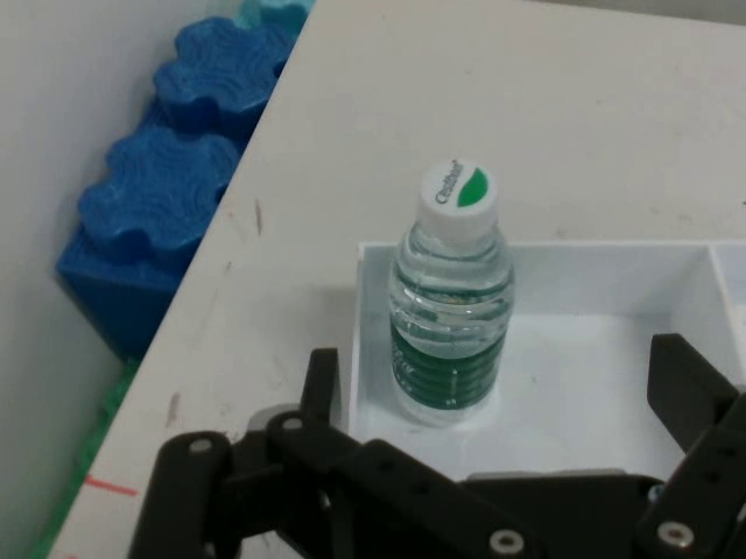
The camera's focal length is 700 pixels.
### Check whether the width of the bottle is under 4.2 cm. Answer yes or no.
No

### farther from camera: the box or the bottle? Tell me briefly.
The box is the more distant one.

